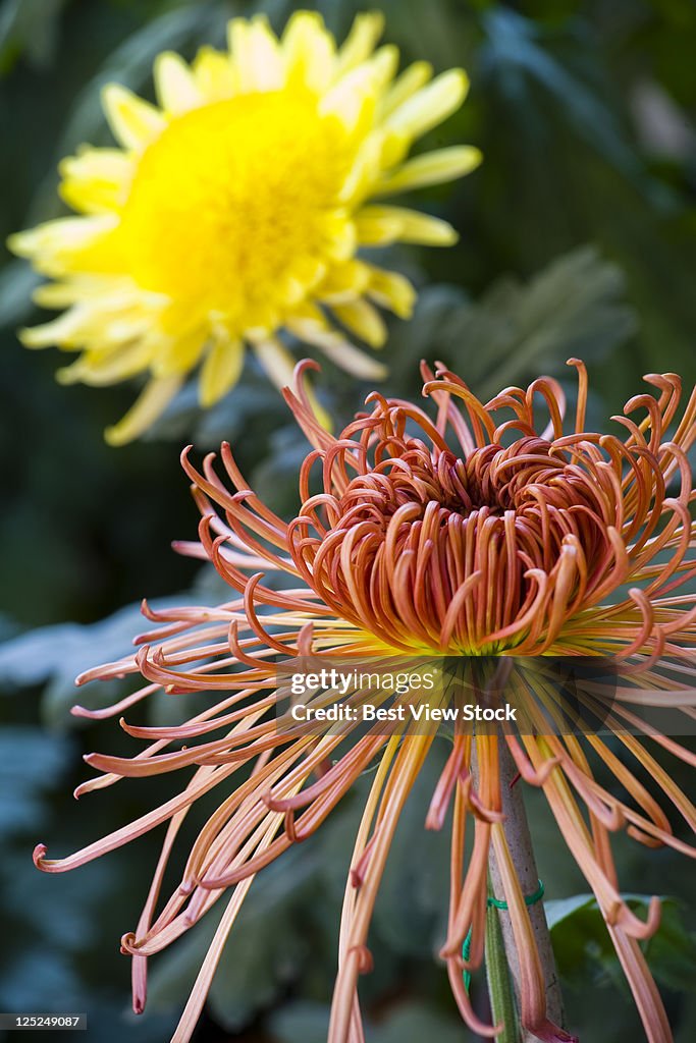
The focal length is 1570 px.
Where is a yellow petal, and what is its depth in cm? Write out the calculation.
Position in the image: (431, 169)
Opposite edges: (376, 187), (480, 153)
Size in the image = sqrt((480 - 376)^2 + (187 - 153)^2) = 109 px
Actual size ≈ 3.4 cm
Distance = focal length * actual size / size in the image = 1570 * 3.4 / 109 = 49.0 cm
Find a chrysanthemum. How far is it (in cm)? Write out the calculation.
Position in the image: (244, 212)
Opposite edges: (59, 375), (461, 70)
Size in the image = sqrt((461 - 59)^2 + (375 - 70)^2) = 505 px
Actual size ≈ 15.2 cm
Distance = focal length * actual size / size in the image = 1570 * 15.2 / 505 = 47.3 cm
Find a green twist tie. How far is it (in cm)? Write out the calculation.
Position in the image: (497, 907)
Opposite edges: (464, 978), (539, 880)
Size in the image = sqrt((539 - 464)^2 + (978 - 880)^2) = 123 px
Actual size ≈ 2.4 cm
Distance = focal length * actual size / size in the image = 1570 * 2.4 / 123 = 30.6 cm
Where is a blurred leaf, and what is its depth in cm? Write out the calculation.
Position in the image: (522, 321)
Opposite edges: (400, 352), (622, 298)
Size in the image = sqrt((622 - 400)^2 + (352 - 298)^2) = 228 px
Actual size ≈ 7.4 cm
Distance = focal length * actual size / size in the image = 1570 * 7.4 / 228 = 51.0 cm
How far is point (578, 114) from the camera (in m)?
0.64
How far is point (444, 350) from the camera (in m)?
0.55
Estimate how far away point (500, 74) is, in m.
0.65
